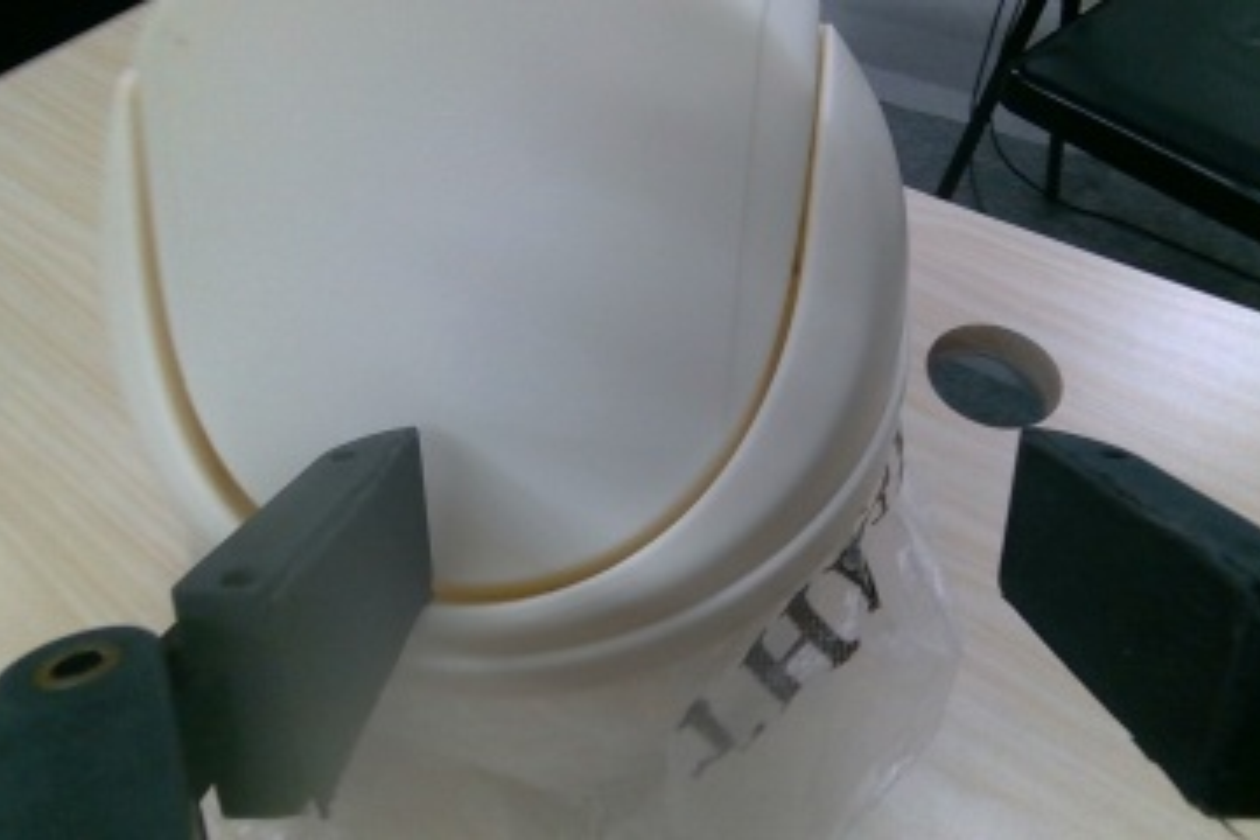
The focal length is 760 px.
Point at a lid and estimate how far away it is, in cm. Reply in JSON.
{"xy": [477, 183], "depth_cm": 10.3}
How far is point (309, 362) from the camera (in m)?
0.110
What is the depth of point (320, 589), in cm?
6.7
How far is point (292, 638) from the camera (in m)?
0.063
